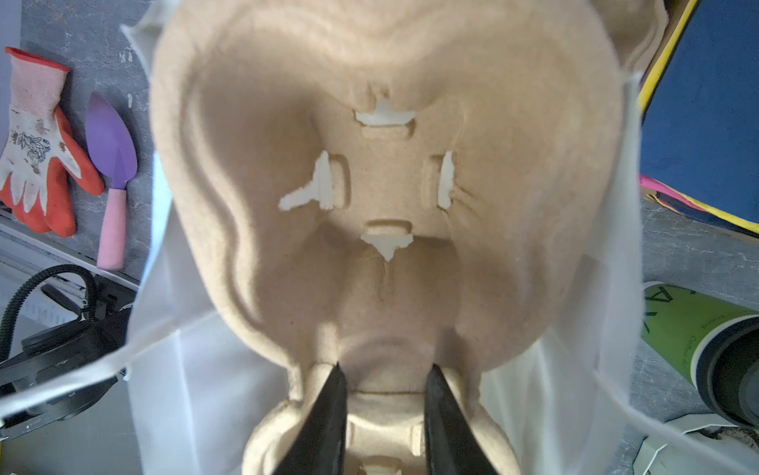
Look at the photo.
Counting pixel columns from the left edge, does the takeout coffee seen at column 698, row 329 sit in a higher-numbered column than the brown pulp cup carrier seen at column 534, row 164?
Yes.

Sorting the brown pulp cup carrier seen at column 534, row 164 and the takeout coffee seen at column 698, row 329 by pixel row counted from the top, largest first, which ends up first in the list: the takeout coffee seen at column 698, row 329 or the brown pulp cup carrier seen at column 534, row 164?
The takeout coffee.

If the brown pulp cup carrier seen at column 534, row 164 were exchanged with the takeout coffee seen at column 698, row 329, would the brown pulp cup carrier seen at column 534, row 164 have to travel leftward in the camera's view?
No.

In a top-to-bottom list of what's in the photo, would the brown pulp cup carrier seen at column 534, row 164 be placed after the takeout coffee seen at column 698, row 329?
No.

